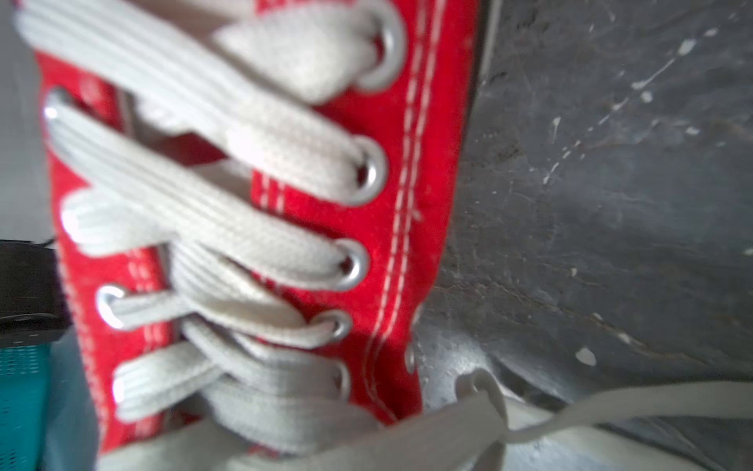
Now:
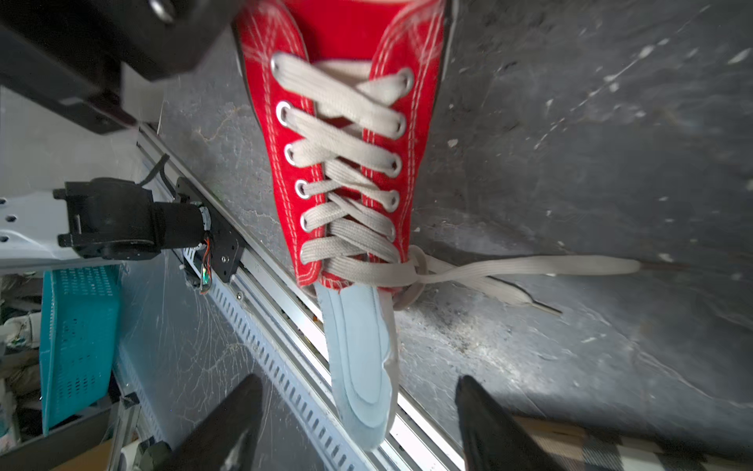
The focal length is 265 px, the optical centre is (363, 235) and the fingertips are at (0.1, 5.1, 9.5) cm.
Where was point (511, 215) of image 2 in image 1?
[519, 274]
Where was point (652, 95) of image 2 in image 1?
[705, 104]
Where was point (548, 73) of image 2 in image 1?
[551, 83]
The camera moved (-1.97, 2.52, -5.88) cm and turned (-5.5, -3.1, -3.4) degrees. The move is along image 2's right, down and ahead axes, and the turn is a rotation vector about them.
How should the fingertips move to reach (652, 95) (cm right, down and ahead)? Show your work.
Same point in image 1: (705, 104)
Lens distortion: small
With the camera's turn undone = (705, 104) rotated by (5.5, 3.1, 3.4) degrees = (776, 83)
Shift in x = 776 - 652 = 124 px
Pixels from centre = 776 - 363 = 413 px
Depth = (focal length * move right - pixels from centre * move ahead) / shift = (265 * (-1.97) - 413 * (-5.88)) / 124 = (-522.05 - (-2428.44)) / 124 = 1906.39 / 124 = 15.4 cm
Right of the camera: about 16.9 cm
Down from the camera: about -7.6 cm
From the fingertips = (right, down, depth) - fingertips = (16.9, -7.6, 15.4) - (0.1, 5.1, 9.5) = (16.8, -12.7, 5.9) cm
Between the fingers? no
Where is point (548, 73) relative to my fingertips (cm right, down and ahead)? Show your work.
Same point in image 1: (551, 83)
Lens distortion: small
With the camera's turn undone = (551, 83) rotated by (5.5, 3.1, 3.4) degrees = (597, 53)
Shift in x = 597 - 548 = 49 px
Pixels from centre = 597 - 363 = 234 px
Depth = (focal length * move right - pixels from centre * move ahead) / shift = (265 * (-1.97) - 234 * (-5.88)) / 49 = (-522.05 - (-1375.92)) / 49 = 853.87 / 49 = 17.4 cm
Right of the camera: about 12.2 cm
Down from the camera: about -9.9 cm
From the fingertips = (right, down, depth) - fingertips = (12.2, -9.9, 17.4) - (0.1, 5.1, 9.5) = (12.1, -15.0, 7.9) cm
Between the fingers? no
